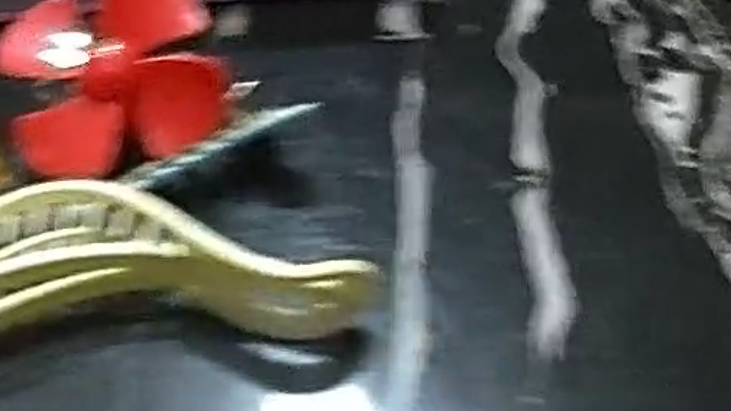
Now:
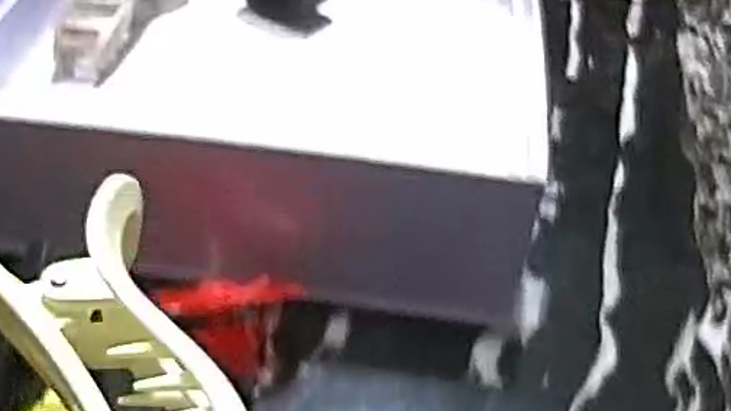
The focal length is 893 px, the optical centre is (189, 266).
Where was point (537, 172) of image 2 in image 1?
out of view
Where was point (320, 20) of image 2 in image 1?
out of view
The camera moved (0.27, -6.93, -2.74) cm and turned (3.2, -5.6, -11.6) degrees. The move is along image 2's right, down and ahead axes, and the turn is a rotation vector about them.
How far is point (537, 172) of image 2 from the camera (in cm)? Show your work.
In image 1: out of view, so can't triangulate
Estimated depth: about 23.5 cm
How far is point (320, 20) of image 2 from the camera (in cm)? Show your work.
In image 1: out of view, so can't triangulate
Estimated depth: about 40.6 cm
